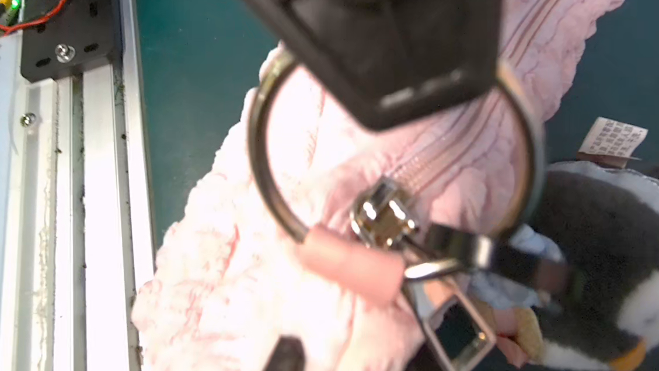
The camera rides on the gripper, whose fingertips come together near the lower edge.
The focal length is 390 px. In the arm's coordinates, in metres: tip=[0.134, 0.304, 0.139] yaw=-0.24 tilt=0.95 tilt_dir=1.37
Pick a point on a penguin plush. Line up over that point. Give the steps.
Penguin plush: pixel (614, 258)
Going straight down, the gripper lands at: (357, 358)
Offset right in the image ≈ 0.094 m
Offset up in the image ≈ 0.030 m
Image right, in the arm's axes = (cos(yaw), sin(yaw)) = (cos(-0.24), sin(-0.24)) = (0.971, -0.238)
Image up, in the arm's axes = (-sin(yaw), cos(yaw)) = (0.238, 0.971)
Move = offset right * image right + offset up * image up = 0.094 * (0.971, -0.238) + 0.030 * (0.238, 0.971) = (0.098, 0.007) m
Goal = tip + move = (0.134, 0.304) + (0.098, 0.007) = (0.232, 0.311) m
Length of the move = sqrt(0.098^2 + 0.007^2) = 0.098 m
Lined up before moving (within 0.02 m)? 0.098 >= 0.02, so no
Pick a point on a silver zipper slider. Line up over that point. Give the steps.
Silver zipper slider: pixel (383, 214)
Going straight down, the gripper lands at: (357, 358)
Offset right in the image ≈ 0.007 m
Offset up in the image ≈ 0.027 m
Image right, in the arm's axes = (cos(yaw), sin(yaw)) = (cos(-0.24), sin(-0.24)) = (0.971, -0.238)
Image up, in the arm's axes = (-sin(yaw), cos(yaw)) = (0.238, 0.971)
Move = offset right * image right + offset up * image up = 0.007 * (0.971, -0.238) + 0.027 * (0.238, 0.971) = (0.013, 0.025) m
Goal = tip + move = (0.134, 0.304) + (0.013, 0.025) = (0.147, 0.329) m
Length of the move = sqrt(0.013^2 + 0.025^2) = 0.028 m
Lined up before moving (within 0.02 m)? 0.028 >= 0.02, so no
